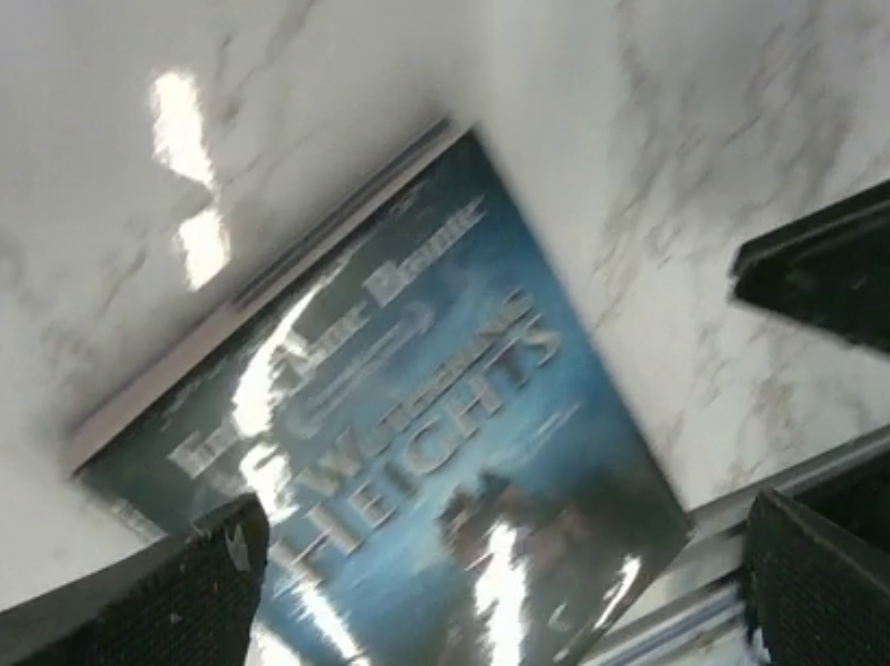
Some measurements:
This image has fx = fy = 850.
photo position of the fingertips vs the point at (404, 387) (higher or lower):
Lower.
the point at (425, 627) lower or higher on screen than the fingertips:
Lower.
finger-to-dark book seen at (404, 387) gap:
122mm.
